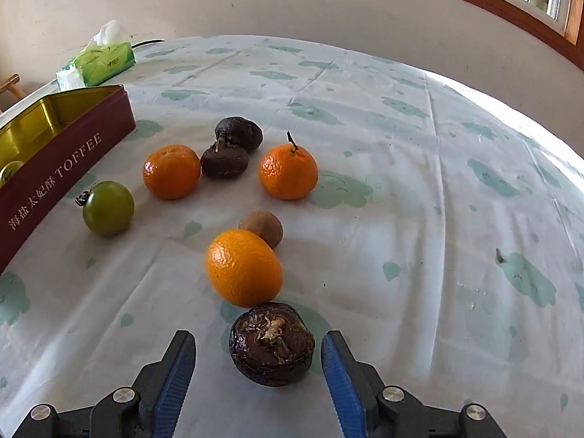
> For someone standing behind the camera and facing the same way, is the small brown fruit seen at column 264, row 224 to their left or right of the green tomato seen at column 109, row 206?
right
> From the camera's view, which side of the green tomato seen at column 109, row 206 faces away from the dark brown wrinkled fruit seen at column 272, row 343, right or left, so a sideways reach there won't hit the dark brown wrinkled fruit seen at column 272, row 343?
left
